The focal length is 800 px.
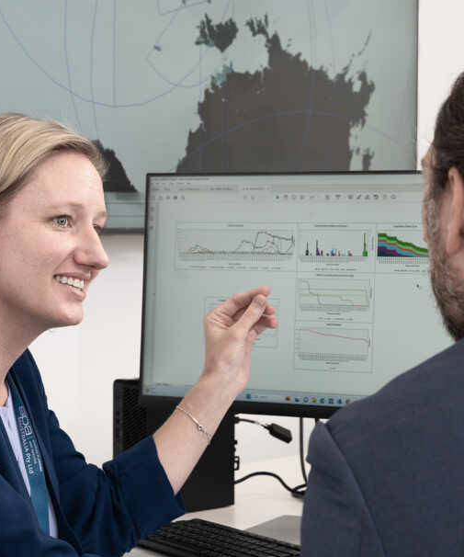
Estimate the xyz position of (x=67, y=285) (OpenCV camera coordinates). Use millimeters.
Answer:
(-235, 10, 1135)

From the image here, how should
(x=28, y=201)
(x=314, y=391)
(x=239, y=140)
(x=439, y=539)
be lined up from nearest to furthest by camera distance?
(x=439, y=539), (x=28, y=201), (x=314, y=391), (x=239, y=140)

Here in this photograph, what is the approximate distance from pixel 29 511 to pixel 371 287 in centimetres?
70

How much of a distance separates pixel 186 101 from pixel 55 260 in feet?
2.74

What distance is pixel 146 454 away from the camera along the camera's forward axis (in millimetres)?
1222

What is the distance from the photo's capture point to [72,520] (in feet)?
3.93

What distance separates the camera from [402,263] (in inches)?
52.7

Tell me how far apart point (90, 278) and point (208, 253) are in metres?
0.29

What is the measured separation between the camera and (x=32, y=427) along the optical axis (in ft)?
3.85

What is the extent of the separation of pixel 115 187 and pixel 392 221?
0.67 meters

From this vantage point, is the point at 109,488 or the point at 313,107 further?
the point at 313,107

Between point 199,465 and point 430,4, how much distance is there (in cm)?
145

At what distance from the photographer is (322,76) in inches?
80.2

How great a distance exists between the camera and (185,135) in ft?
6.04

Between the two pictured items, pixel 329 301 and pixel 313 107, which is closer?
pixel 329 301

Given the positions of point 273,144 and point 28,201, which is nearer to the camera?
point 28,201

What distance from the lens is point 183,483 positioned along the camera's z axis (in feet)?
4.34

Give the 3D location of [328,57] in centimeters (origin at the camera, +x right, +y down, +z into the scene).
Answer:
(25, -57, 205)

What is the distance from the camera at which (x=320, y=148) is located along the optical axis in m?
2.04

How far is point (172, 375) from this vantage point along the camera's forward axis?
56.1 inches

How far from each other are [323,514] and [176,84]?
1384 millimetres

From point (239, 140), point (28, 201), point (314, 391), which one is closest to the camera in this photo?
point (28, 201)

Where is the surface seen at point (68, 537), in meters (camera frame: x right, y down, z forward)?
(-0.23, 0.37, 1.12)
